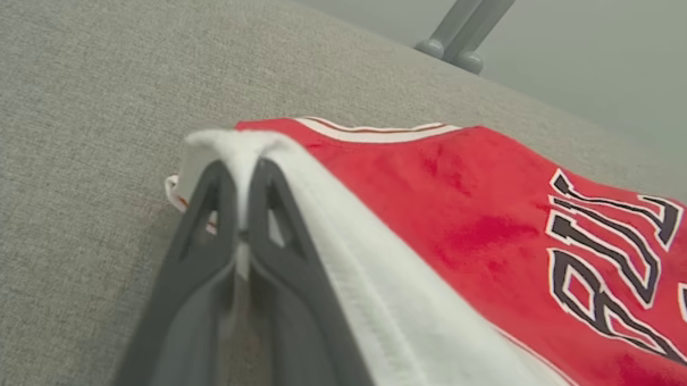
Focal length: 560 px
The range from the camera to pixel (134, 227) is 0.21m.
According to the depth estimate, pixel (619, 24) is 0.75m from the camera.
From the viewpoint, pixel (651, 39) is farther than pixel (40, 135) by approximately 0.56m.
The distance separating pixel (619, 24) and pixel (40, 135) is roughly 0.74m.
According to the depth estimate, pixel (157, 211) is 0.22m from the camera.
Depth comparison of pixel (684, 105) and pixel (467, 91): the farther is pixel (684, 105).
